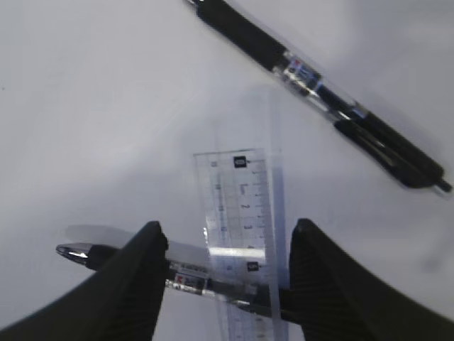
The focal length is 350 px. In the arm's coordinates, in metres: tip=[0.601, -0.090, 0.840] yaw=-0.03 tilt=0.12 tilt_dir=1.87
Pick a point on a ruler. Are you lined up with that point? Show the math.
Ruler: pixel (240, 234)
Spot straight below the gripper: (226, 197)
Offset right in the image: about 0.006 m
Offset up in the image: about -0.019 m
Image right, in the arm's axes = (cos(yaw), sin(yaw)) = (cos(-0.03), sin(-0.03)) = (1.000, -0.030)
Image up, in the arm's axes = (-sin(yaw), cos(yaw)) = (0.030, 1.000)
Move = offset right * image right + offset up * image up = 0.006 * (1.000, -0.030) + (-0.019) * (0.030, 1.000) = (0.005, -0.019) m
Goal = tip + move = (0.601, -0.090) + (0.005, -0.019) = (0.606, -0.109) m
Distance to move = sqrt(0.005^2 + (-0.019)^2) = 0.01965 m
Lined up (within 0.02 m)? 0.01965 < 0.02, so yes
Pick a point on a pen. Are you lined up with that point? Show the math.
Pen: pixel (177, 276)
Spot straight below the gripper: (226, 197)
Offset right in the image: about -0.024 m
Offset up in the image: about -0.043 m
Image right, in the arm's axes = (cos(yaw), sin(yaw)) = (cos(-0.03), sin(-0.03)) = (1.000, -0.030)
Image up, in the arm's axes = (-sin(yaw), cos(yaw)) = (0.030, 1.000)
Move = offset right * image right + offset up * image up = -0.024 * (1.000, -0.030) + (-0.043) * (0.030, 1.000) = (-0.025, -0.042) m
Goal = tip + move = (0.601, -0.090) + (-0.025, -0.042) = (0.576, -0.132) m
Distance to move = sqrt((-0.025)^2 + (-0.042)^2) = 0.049 m
Lined up (within 0.02 m)? 0.049 >= 0.02, so no
